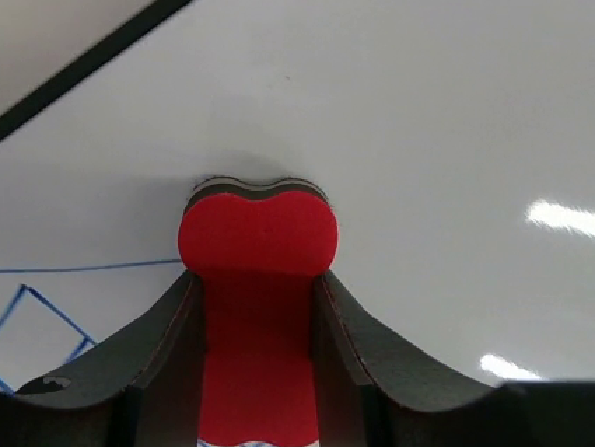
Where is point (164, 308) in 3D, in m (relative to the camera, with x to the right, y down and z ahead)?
(-0.027, 0.017, 0.111)

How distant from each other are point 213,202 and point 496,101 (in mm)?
79

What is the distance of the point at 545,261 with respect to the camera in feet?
0.527

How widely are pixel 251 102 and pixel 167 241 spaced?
0.047 metres

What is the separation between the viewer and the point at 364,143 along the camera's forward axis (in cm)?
14.8

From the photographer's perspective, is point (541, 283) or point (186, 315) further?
point (541, 283)

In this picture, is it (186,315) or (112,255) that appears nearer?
(186,315)

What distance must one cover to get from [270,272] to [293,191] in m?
0.020

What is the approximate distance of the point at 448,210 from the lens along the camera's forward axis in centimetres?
15.5

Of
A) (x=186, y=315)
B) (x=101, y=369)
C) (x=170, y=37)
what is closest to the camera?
(x=101, y=369)

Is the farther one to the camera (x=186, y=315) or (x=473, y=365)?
(x=473, y=365)

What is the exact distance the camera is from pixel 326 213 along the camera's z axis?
128 mm

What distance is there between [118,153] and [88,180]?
12mm

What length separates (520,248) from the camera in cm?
15.9

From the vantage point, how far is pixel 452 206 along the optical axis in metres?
0.155

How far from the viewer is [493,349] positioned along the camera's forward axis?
0.169 metres

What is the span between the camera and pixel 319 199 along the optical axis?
0.128 metres

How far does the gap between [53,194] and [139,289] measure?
0.122 ft

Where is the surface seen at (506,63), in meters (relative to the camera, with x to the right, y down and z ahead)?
(0.053, -0.041, 0.143)

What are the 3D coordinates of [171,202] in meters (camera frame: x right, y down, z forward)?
(-0.036, -0.006, 0.154)

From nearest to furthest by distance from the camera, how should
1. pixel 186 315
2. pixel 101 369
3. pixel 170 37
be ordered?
pixel 101 369 < pixel 186 315 < pixel 170 37

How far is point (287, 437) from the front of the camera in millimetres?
141

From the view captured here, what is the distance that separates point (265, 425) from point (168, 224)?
6.1 cm
